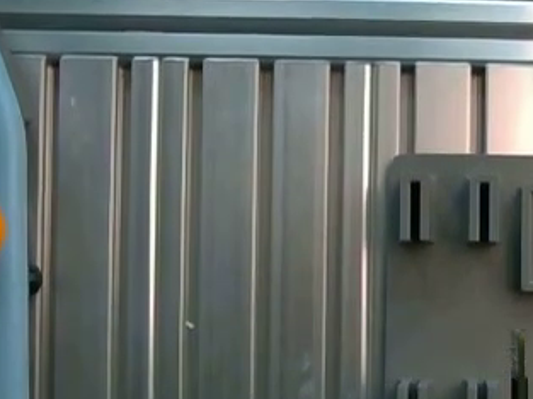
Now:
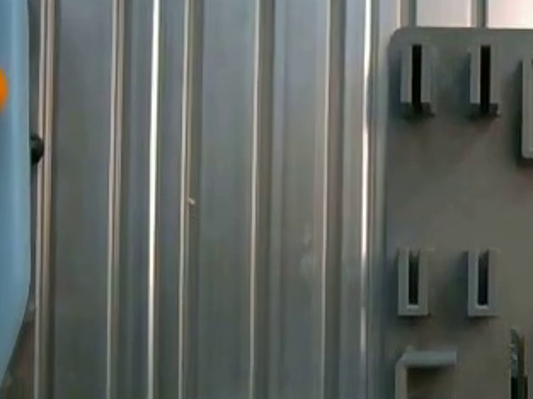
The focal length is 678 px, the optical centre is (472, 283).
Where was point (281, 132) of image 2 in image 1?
[280, 258]
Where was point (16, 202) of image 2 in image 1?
[14, 340]
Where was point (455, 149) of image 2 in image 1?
[454, 276]
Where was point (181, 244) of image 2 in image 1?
[180, 371]
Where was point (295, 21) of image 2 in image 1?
[293, 146]
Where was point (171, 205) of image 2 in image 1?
[169, 331]
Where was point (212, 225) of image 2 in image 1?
[210, 352]
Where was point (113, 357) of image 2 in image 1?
out of view
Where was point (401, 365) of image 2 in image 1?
out of view
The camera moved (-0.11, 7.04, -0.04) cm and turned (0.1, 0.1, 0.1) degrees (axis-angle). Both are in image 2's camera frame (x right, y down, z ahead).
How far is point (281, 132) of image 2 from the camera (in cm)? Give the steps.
Same point in image 1: (280, 258)
Lens distortion: small
With the camera's turn undone = (280, 258) rotated by (-0.1, -0.1, -0.1) degrees = (279, 260)
Parallax in y = 260 − 132 = 128 px
Pixels from centre = 260 − 283 = -23 px
Depth = (focal length × move down − pixels from centre × move ahead) / parallax = (678 × 7.04 − (-23) × (-0.04)) / 128 = (4773.12 − 0.92) / 128 = 4772.2 / 128 = 37.3 cm
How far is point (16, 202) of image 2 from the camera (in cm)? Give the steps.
Same point in image 1: (14, 340)
Lens distortion: too large to triangulate
Estimated depth ≈ 33.7 cm
